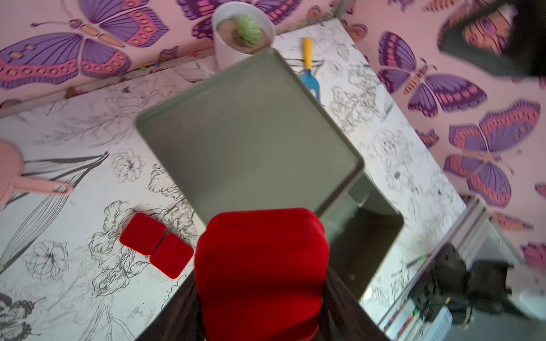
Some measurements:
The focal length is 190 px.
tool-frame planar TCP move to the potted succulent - 0.04 metres to the left; 0.15 metres up.
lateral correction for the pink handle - Left.
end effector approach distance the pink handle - 0.21 metres.
